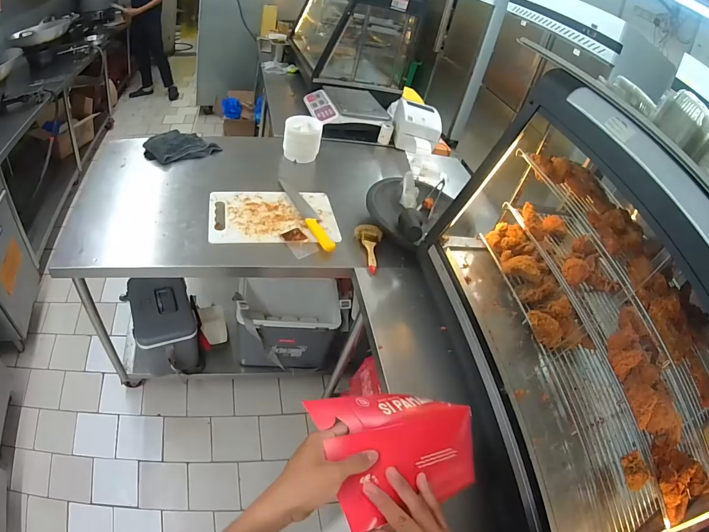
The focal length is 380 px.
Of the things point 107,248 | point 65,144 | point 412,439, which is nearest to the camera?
point 412,439

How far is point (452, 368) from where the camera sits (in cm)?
79.7

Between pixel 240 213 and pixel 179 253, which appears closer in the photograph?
pixel 179 253

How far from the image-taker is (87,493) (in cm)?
90.9

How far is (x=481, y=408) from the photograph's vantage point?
0.684 meters

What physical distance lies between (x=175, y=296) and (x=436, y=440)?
1.031 m

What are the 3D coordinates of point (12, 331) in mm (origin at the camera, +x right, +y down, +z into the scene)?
(-1305, 233, 1009)

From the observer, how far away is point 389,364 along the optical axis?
0.794m

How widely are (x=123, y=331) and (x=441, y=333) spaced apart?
1202mm

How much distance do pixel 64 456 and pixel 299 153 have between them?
1.397 m

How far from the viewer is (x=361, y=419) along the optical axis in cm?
39.4

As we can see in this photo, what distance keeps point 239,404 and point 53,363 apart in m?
0.828

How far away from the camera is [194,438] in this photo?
3.986ft

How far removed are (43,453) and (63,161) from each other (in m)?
1.519

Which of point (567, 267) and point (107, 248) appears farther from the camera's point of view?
point (107, 248)

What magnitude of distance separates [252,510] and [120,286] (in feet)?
5.286

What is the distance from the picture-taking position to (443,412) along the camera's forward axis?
1.470 feet

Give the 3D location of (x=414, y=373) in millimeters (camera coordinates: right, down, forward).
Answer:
(131, 225, 785)

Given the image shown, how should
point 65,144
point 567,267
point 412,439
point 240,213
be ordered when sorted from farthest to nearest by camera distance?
point 65,144 → point 240,213 → point 567,267 → point 412,439

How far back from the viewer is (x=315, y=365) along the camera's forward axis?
1.341 metres

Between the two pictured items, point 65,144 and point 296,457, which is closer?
point 296,457

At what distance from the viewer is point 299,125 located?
1.162 metres

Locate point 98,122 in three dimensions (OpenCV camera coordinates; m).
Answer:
(-1.700, -1.023, 2.039)
